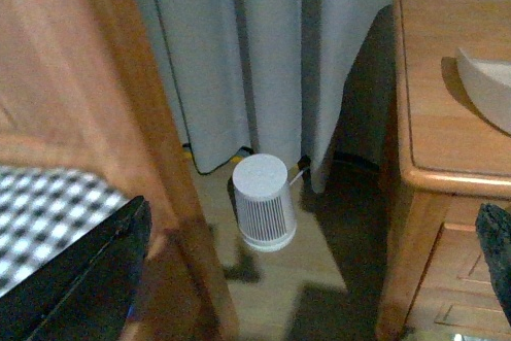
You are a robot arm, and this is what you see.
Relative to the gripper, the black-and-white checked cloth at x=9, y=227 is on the left.
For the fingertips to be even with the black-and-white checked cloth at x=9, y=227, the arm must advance 21 centimetres.
